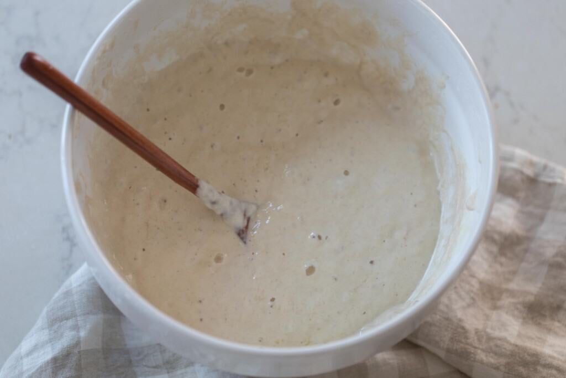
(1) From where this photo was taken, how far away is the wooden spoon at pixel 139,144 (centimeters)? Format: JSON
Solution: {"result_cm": 57.7}
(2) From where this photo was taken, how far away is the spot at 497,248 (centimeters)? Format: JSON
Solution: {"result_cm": 67.6}
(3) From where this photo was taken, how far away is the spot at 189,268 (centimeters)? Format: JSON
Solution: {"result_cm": 64.5}
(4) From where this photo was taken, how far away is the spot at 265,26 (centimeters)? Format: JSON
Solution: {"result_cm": 70.5}
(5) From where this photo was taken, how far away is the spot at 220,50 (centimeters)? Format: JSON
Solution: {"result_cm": 71.2}
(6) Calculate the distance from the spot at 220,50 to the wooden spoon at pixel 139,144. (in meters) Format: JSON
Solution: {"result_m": 0.158}
